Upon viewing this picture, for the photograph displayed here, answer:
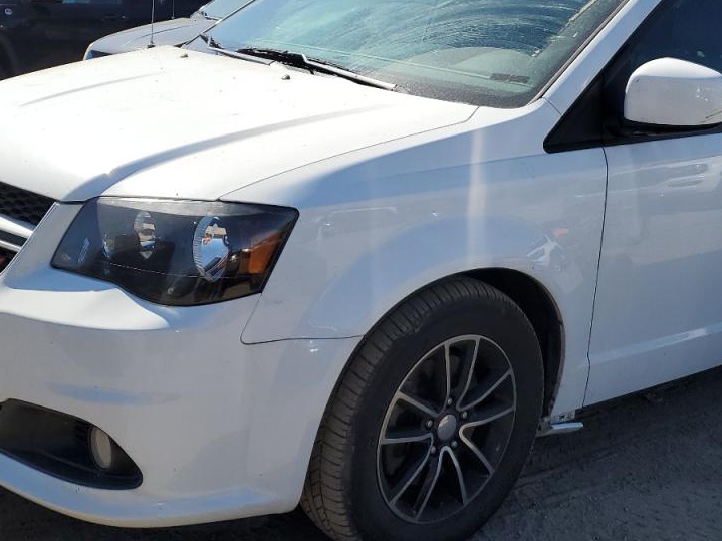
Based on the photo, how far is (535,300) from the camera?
3.05 meters

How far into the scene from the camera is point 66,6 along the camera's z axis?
10.6 metres

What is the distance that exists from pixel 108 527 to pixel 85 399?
2.76ft

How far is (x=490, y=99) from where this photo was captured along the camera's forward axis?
9.63 ft

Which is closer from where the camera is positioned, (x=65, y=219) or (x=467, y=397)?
(x=65, y=219)

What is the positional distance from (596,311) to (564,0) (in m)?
1.04

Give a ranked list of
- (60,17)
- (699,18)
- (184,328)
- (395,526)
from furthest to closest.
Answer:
(60,17), (699,18), (395,526), (184,328)

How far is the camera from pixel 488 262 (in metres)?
2.75

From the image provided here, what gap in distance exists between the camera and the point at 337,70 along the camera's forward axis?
3.28m

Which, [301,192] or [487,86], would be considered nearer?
[301,192]

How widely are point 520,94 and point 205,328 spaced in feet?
4.00

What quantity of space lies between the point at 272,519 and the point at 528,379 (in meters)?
0.90

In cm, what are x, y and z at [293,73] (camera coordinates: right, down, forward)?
(-22, -65, 331)

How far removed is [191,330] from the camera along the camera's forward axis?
7.62ft

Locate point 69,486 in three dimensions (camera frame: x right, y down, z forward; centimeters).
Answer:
(-69, 51, 248)

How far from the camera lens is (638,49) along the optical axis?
3128 mm

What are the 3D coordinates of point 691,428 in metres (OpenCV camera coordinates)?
(1.34, 0.64, 4.03)

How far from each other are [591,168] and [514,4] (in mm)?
700

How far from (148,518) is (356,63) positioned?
5.30 ft

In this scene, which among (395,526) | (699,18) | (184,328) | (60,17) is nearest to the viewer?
(184,328)

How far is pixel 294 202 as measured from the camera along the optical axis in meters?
2.41

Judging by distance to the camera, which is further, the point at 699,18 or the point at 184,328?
the point at 699,18

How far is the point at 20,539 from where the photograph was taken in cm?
296
